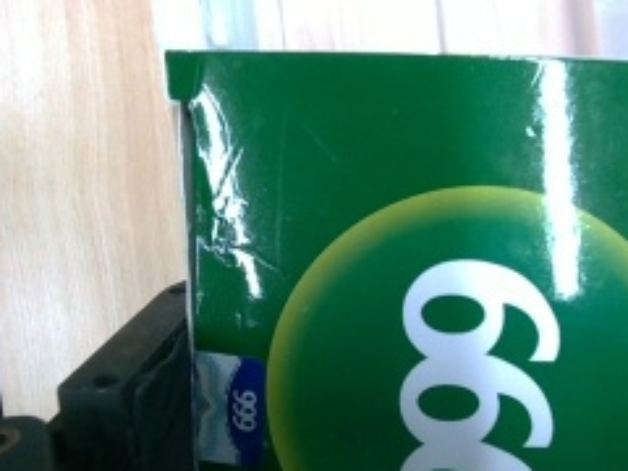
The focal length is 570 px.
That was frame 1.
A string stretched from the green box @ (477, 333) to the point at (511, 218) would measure 1.5 cm.
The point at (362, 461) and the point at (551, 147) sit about 4.7 cm from each other.
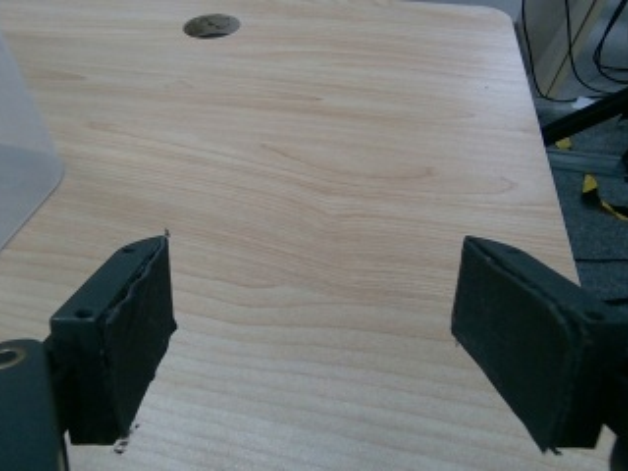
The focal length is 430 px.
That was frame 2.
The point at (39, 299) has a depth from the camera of 17.8 cm.
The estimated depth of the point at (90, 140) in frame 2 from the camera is 25.3 cm.
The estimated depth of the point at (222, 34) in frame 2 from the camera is 35.3 cm.
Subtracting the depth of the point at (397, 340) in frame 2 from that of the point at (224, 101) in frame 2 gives 11.1 cm.
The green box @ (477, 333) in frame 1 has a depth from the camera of 6.9 cm.
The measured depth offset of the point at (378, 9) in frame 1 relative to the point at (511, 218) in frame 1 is 21.9 cm.
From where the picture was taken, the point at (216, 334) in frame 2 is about 17.1 cm away.
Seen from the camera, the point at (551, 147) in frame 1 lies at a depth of 6.6 cm.
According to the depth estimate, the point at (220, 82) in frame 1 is 7.2 cm from the camera.
